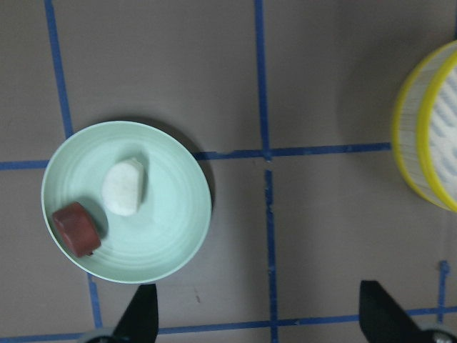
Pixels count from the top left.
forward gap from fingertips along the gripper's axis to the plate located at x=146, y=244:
0.267 metres
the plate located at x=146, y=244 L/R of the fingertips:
left
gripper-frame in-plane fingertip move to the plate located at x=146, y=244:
0.124 metres to the left, 0.067 metres down
